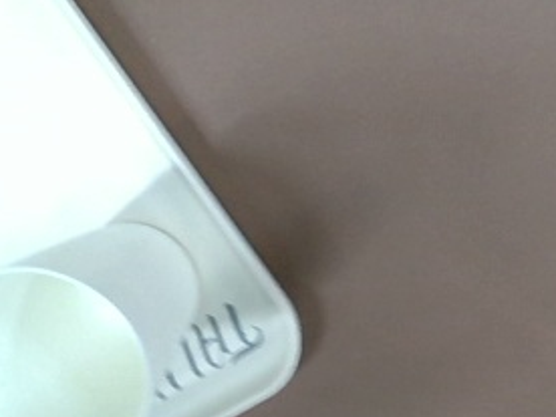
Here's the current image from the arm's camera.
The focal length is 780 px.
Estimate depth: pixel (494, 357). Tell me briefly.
That's 32.9 cm.

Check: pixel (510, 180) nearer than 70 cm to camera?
yes

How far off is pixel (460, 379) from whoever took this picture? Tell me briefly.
It's roughly 33.6 cm from the lens.

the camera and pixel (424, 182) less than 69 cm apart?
yes

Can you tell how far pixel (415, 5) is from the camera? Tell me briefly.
Approximately 29.6 cm.

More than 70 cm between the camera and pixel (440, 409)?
no

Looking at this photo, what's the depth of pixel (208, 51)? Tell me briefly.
Somewhere near 32.0 cm.

